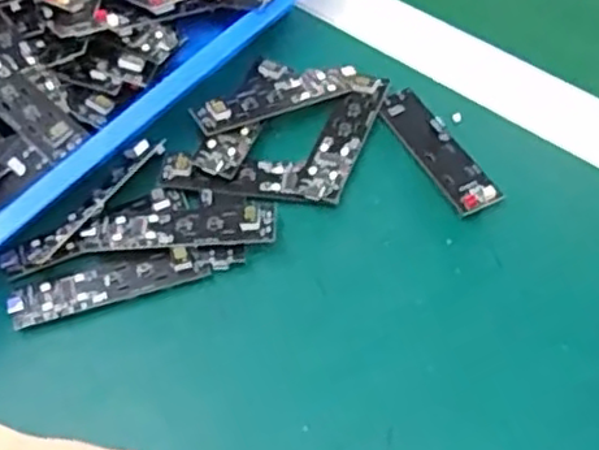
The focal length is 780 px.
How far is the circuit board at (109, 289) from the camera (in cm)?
36.7
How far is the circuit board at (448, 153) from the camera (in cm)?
40.5
